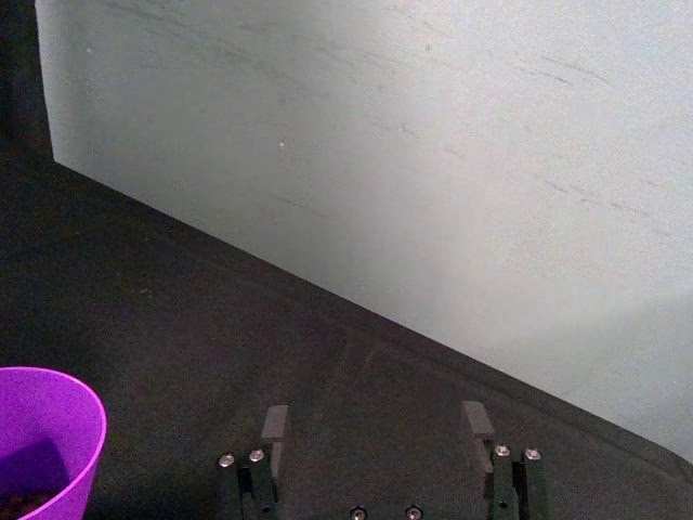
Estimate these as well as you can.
camera to the cup at (43,434) distance pls
Use millimetres.
Answer: 176 millimeters.
What distance separates the surface at (41,232) from the camera, in millimetres?
Answer: 370 millimeters.
Can you measure the surface at (41,232) to the surface at (488,229), in millimetres?
Answer: 561 millimeters.
